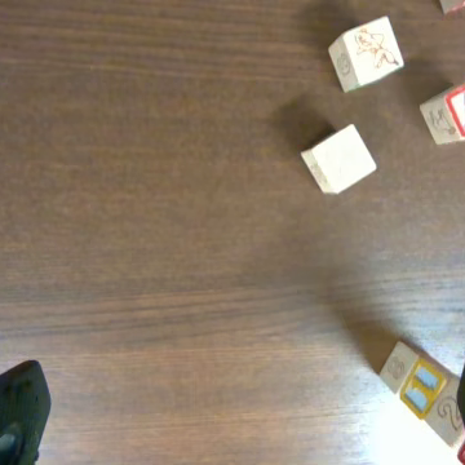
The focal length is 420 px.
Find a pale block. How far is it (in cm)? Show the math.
Pixel: (340, 162)
Edges: (327, 140), (353, 184)
Apparent size = sqrt((353 - 327)^2 + (184 - 140)^2) = 51 px
Actual size: about 3.1 cm
Depth = focal length * actual size / apparent size = 420 * 3.1 / 51 = 25.5 cm
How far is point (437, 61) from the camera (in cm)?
28.1
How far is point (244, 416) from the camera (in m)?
0.291
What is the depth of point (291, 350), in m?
0.290
